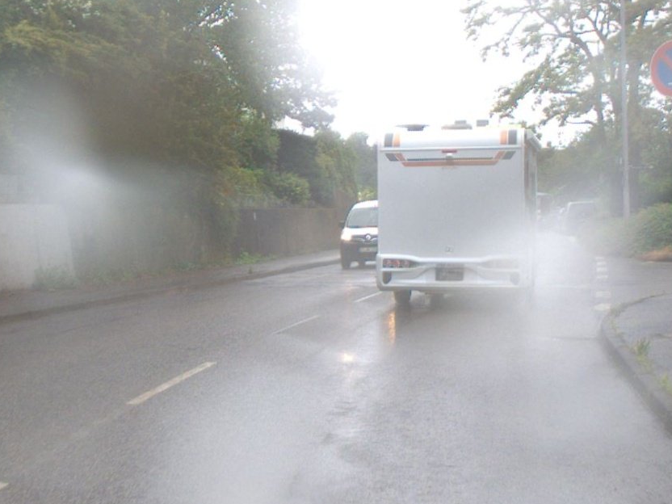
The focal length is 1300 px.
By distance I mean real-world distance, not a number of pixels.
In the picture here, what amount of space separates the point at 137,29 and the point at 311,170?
2204 centimetres

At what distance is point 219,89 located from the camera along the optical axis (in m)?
33.6

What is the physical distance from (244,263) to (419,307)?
1529 cm

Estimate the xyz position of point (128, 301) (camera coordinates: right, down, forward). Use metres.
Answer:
(-3.40, 0.78, 21.18)

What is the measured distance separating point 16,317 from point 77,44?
9373 mm

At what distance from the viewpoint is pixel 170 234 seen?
103 feet

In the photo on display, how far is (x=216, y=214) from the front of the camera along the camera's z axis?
35.1m

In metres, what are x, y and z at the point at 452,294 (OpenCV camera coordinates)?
(1.70, 0.58, 19.20)

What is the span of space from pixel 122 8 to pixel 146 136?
279cm

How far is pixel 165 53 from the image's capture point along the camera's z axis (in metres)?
29.3

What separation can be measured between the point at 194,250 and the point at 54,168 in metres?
8.24

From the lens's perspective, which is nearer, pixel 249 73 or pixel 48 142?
pixel 48 142

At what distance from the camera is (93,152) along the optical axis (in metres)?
25.4

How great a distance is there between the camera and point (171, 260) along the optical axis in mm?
30993

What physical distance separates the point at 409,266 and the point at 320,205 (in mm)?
30563

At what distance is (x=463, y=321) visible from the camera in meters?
19.2

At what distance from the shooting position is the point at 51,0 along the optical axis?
26.1m

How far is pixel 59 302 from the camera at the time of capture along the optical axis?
1939cm

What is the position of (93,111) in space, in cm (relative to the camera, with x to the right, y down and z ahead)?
(-481, -264, 2550)
